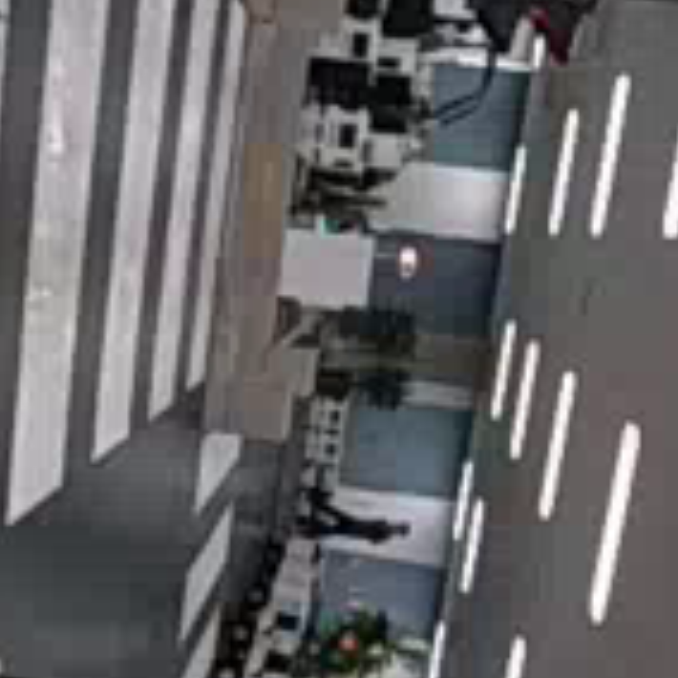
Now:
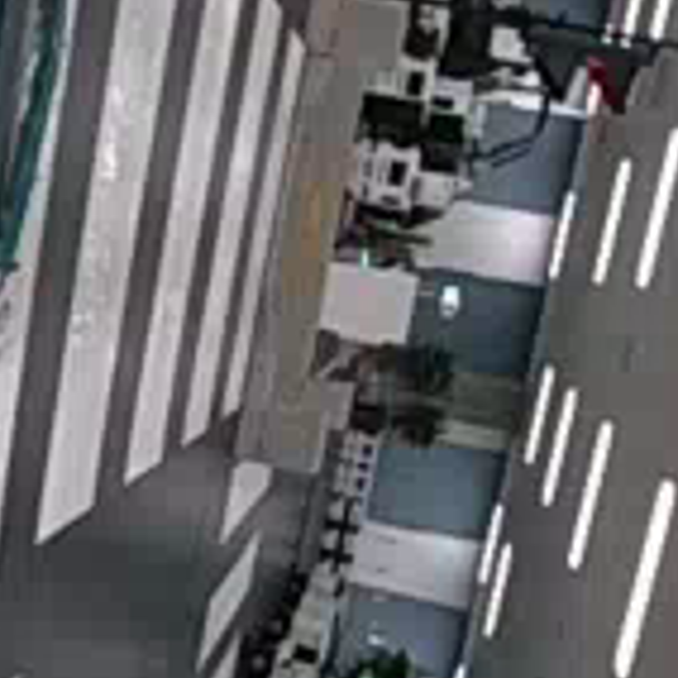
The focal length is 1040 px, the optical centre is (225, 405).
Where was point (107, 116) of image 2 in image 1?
[50, 91]
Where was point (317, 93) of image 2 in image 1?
[261, 58]
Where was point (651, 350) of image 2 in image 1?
[608, 294]
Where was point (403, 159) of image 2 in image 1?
[352, 122]
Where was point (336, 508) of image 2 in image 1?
[308, 475]
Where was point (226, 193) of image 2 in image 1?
[176, 164]
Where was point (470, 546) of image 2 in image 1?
[443, 505]
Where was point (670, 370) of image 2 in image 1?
[628, 315]
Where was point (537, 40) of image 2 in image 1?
out of view
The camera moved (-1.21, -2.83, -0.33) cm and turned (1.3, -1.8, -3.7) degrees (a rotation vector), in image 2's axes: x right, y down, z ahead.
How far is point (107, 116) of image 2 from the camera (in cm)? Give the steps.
Same point in image 1: (50, 91)
Lens distortion: small
Corrected for the turn = (50, 91) rotated by (-1.3, 1.8, 3.7) degrees = (104, 108)
Parallax in y = 108 − 116 = -8 px, too small to triangulate
Estimated depth ≈ 313.4 cm
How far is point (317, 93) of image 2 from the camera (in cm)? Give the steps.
Same point in image 1: (261, 58)
Lens distortion: small
Corrected for the turn = (261, 58) rotated by (-1.3, 1.8, 3.7) degrees = (315, 87)
Parallax in y = 87 − 93 = -6 px, too small to triangulate
Estimated depth ≈ 658.8 cm
